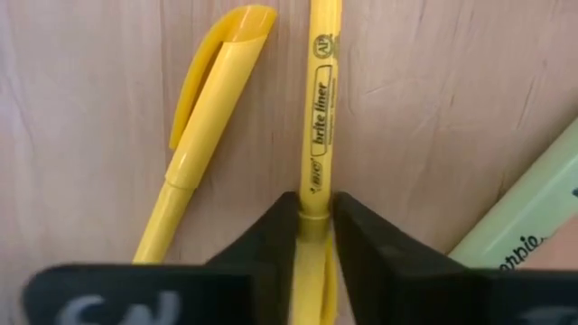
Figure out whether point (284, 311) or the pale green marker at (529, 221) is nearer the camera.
Point (284, 311)
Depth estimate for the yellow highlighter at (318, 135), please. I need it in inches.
3.5 inches
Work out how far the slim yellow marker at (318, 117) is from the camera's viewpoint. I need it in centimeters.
8.8 centimeters
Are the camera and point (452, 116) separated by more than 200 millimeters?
Nope
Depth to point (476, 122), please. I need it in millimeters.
101 millimeters
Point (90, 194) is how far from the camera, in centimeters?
10.8 centimeters
